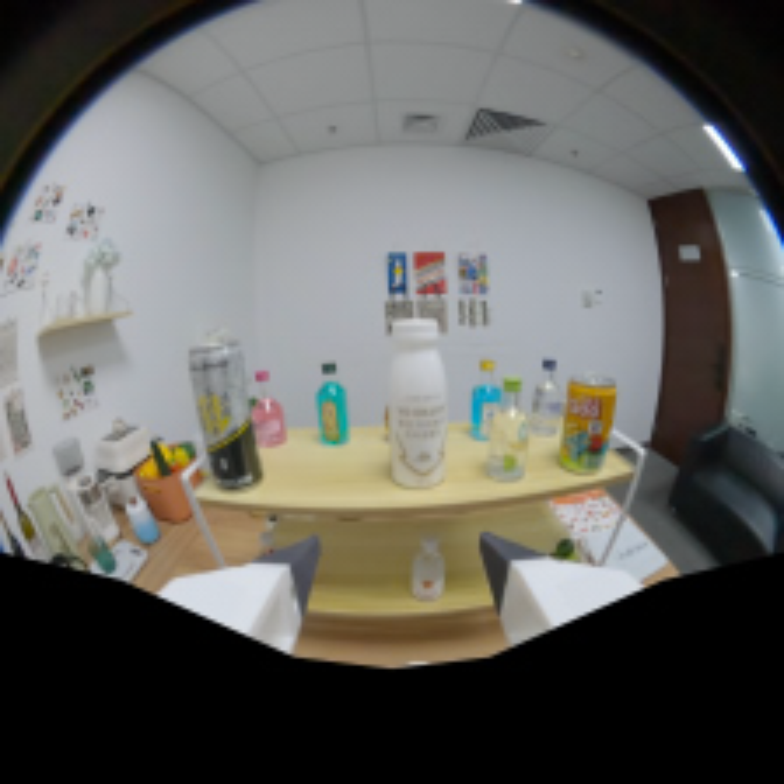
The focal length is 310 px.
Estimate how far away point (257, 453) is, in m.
0.281
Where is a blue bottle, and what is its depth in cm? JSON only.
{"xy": [488, 400], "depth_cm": 35.3}
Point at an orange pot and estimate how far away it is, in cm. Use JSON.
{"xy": [166, 491], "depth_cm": 59.9}
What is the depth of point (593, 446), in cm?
24.7
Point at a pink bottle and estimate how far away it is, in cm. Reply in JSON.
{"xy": [267, 414], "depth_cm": 36.7}
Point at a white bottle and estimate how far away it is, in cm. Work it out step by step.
Pixel: (414, 404)
Opposite edges: (418, 320), (418, 488)
Apparent size = 488 - 320 = 168 px
Physical size: about 14.8 cm
Depth = focal length * physical size / apparent size = 310 * 14.8 / 168 = 27.3 cm
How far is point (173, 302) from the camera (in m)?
1.074
